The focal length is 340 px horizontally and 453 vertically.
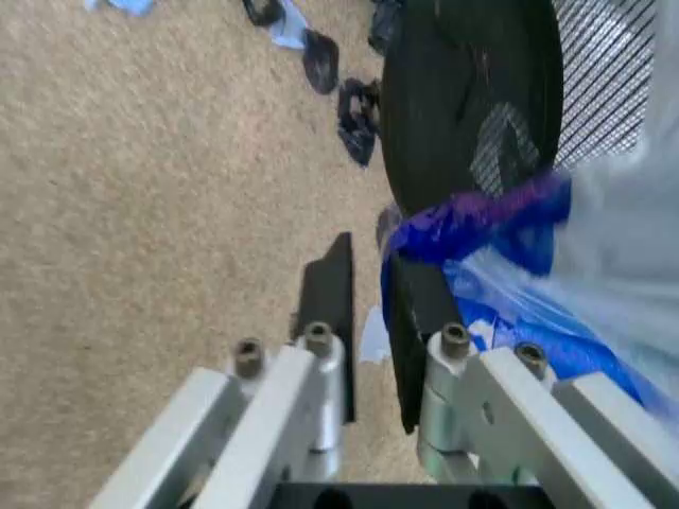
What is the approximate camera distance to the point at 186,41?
1.063ft

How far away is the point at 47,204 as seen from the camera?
0.26m

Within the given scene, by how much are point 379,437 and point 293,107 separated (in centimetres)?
32.8

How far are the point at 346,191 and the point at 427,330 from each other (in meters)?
0.35

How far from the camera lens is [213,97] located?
0.34 m

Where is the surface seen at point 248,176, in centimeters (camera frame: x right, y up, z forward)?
(-9.4, 6.4, 35.9)

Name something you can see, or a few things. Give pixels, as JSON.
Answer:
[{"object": "blue bag handle", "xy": [467, 213]}]

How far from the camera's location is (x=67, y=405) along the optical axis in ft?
0.85

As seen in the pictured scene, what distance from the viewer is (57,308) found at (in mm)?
260

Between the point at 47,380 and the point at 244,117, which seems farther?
the point at 244,117

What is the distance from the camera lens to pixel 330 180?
1.388 ft

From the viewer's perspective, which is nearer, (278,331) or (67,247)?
(67,247)

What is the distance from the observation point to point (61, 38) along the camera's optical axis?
0.27m

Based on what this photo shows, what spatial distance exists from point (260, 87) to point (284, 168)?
6.9 cm

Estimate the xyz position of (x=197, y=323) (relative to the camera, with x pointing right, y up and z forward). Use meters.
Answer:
(-0.131, -0.046, 0.321)

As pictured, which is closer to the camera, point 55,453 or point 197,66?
point 55,453

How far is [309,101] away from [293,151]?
53mm

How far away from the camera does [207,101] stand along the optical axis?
13.17 inches
